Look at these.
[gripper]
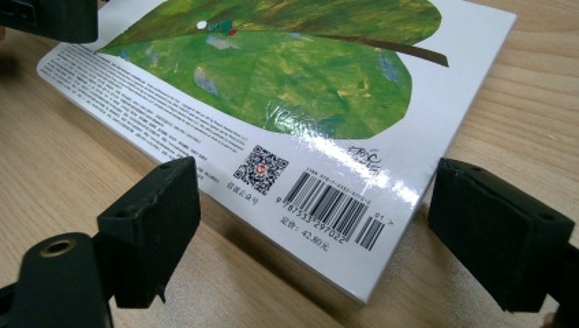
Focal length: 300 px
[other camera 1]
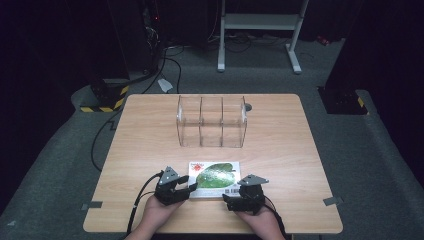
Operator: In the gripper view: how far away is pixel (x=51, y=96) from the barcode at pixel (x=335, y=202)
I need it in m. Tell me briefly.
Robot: About 0.168 m.
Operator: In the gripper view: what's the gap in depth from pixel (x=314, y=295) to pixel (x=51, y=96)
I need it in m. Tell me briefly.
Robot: Just about 0.063 m.
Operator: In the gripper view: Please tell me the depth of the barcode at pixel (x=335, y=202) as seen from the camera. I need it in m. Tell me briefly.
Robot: Estimated at 0.087 m.
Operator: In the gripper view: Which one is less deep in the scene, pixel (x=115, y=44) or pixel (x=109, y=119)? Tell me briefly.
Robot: Going with pixel (x=109, y=119).
